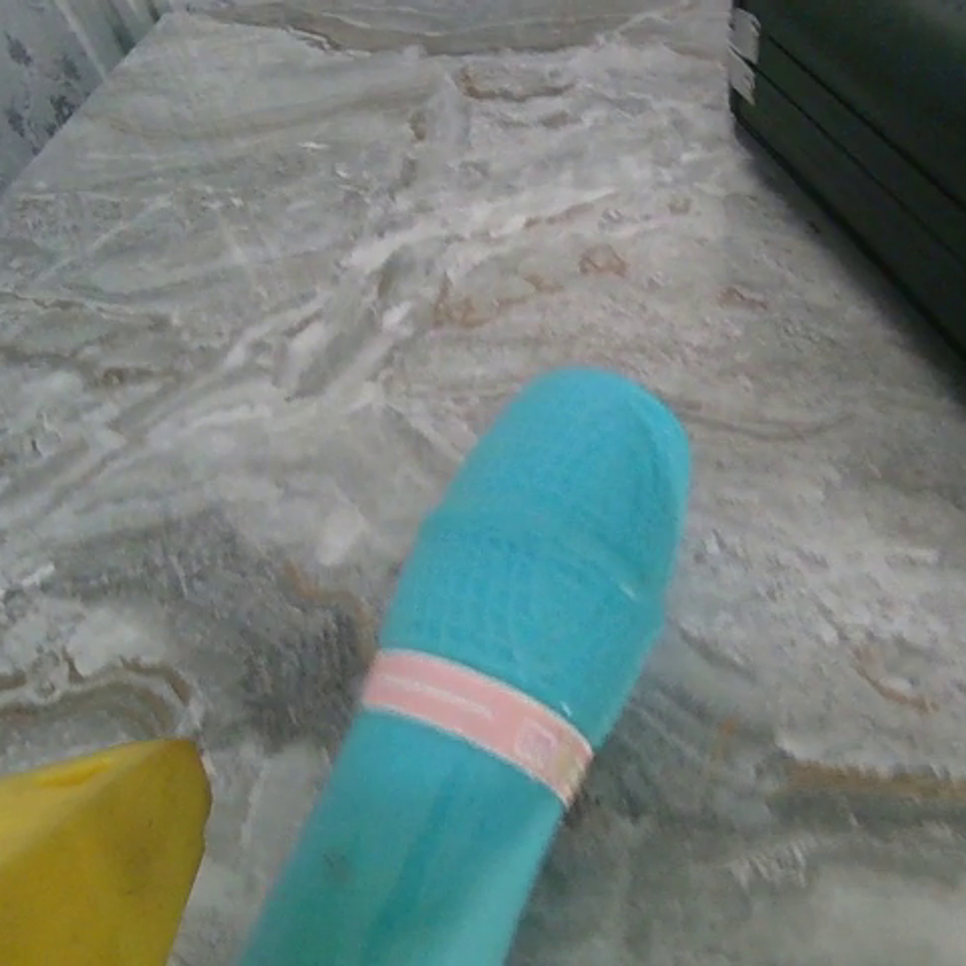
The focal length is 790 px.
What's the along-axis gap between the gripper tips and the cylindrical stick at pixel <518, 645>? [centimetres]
about 2.3 cm
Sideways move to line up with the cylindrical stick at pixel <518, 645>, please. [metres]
0.011 m left
